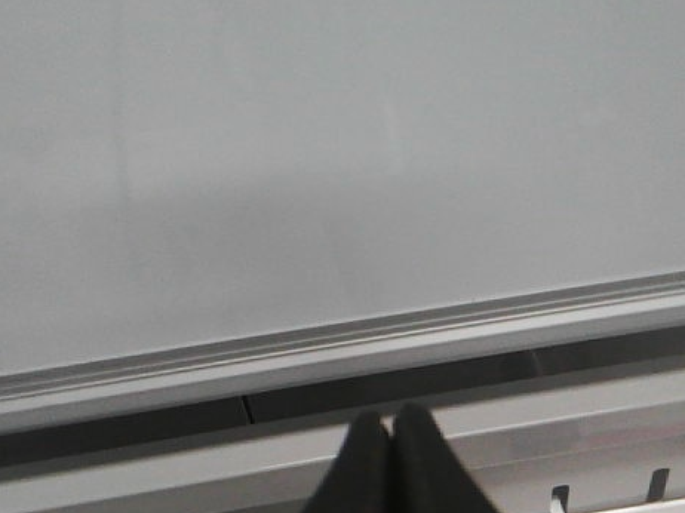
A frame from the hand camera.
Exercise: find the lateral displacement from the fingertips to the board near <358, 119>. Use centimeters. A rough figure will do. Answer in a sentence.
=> My estimate is 1 centimeter to the left.
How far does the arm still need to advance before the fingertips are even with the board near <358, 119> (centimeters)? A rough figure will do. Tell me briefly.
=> Approx. 11 centimeters.
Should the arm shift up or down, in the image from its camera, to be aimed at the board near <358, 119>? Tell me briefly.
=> Looks like up.
